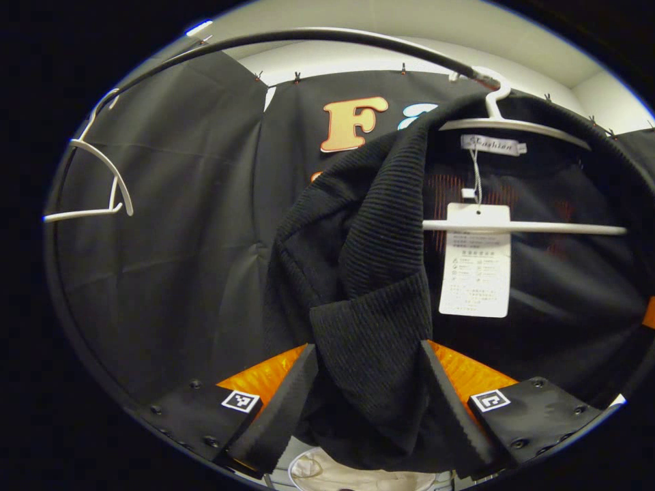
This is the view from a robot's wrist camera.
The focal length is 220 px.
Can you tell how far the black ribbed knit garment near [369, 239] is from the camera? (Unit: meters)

0.13 meters

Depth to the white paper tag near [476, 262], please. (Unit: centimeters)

14 centimeters

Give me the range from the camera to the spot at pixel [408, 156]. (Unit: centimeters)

12 centimeters

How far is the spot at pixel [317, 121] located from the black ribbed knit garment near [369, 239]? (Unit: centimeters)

101 centimeters

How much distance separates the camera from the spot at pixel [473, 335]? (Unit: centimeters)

13 centimeters

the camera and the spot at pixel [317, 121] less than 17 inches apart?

no

